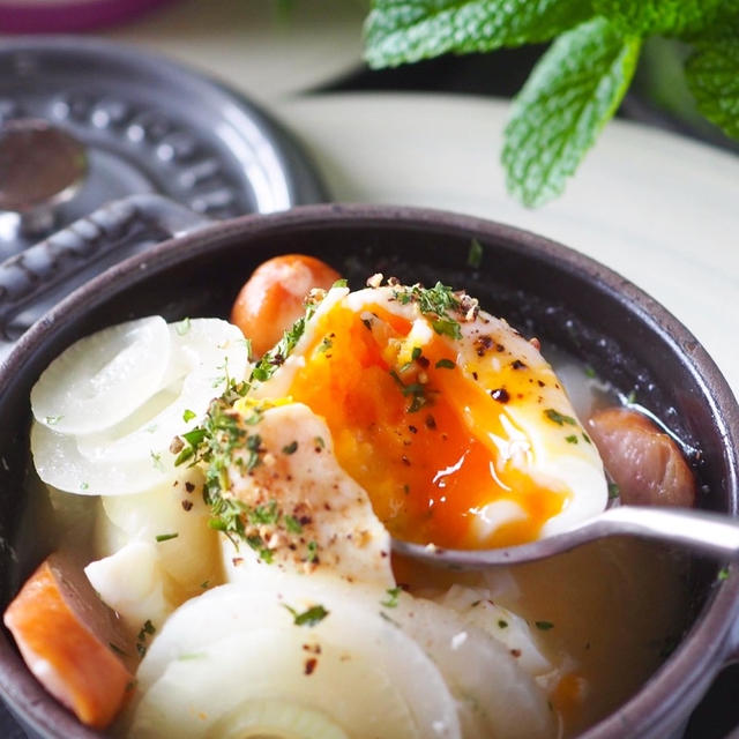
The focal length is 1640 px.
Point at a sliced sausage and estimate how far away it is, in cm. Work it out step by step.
Location: (642, 460)
Edge pixels: (597, 412), (687, 507)
Size in the image = √((687 − 597)² + (507 − 412)²) = 131 px
Real size ≈ 1.9 cm
Distance = focal length × real size / size in the image = 1640 × 1.9 / 131 = 23.8 cm
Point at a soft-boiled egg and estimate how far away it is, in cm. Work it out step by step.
Location: (443, 416)
Edge pixels: (308, 322), (586, 516)
Size in the image = √((586 − 308)² + (516 − 322)²) = 339 px
Real size ≈ 4.7 cm
Distance = focal length × real size / size in the image = 1640 × 4.7 / 339 = 22.7 cm
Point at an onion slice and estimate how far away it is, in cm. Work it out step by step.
Location: (103, 377)
Edge pixels: (37, 420), (169, 333)
Size in the image = √((169 − 37)² + (420 − 333)²) = 158 px
Real size ≈ 2.4 cm
Distance = focal length × real size / size in the image = 1640 × 2.4 / 158 = 24.9 cm
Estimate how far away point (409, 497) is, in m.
0.23
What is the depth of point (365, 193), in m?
0.35
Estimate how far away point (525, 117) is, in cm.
31.7
